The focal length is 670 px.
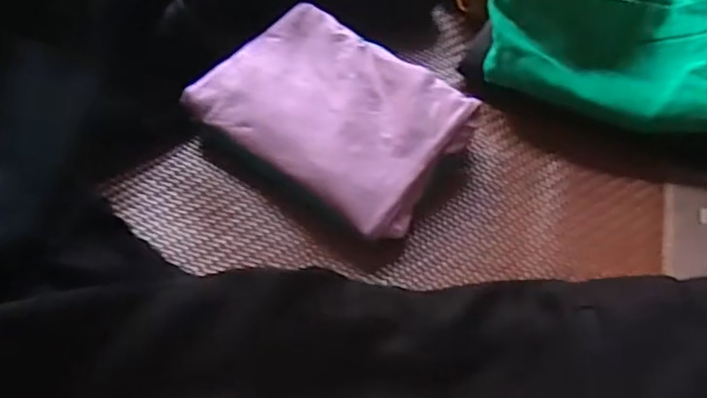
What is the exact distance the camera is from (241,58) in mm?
617

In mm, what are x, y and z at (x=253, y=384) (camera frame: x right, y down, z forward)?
(-72, 133, 484)

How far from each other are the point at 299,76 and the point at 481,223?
0.209 m

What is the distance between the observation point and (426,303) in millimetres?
499

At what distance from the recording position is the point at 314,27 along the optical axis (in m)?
0.636

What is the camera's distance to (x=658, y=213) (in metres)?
0.581

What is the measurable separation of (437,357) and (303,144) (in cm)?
20.8

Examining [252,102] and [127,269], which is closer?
[127,269]

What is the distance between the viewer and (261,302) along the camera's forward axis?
1.620ft

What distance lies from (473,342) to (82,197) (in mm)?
306

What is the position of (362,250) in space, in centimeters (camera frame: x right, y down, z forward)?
(0.8, 4.2, 55.3)

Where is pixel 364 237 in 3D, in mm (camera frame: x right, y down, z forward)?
(9, 31, 546)

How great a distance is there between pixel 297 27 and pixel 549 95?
244 mm

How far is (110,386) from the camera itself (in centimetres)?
47.1

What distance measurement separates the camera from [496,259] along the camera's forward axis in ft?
1.837

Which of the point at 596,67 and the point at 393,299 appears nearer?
the point at 393,299

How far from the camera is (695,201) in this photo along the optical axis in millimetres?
584

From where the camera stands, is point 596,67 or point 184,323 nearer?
point 184,323

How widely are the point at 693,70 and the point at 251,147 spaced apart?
1.303 ft

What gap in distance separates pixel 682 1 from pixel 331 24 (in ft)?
1.093

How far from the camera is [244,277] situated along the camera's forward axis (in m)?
0.495
